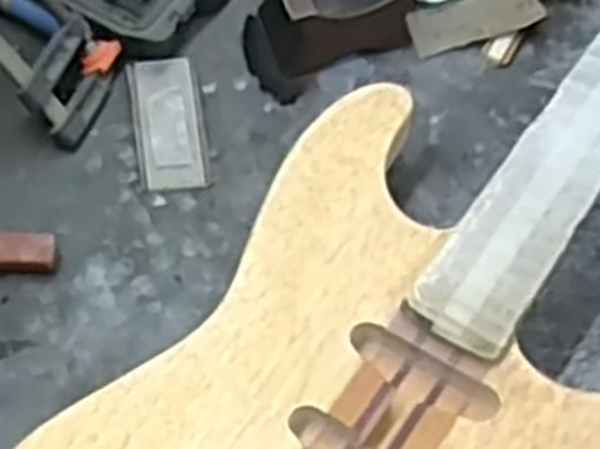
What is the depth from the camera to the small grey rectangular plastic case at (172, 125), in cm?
69.1
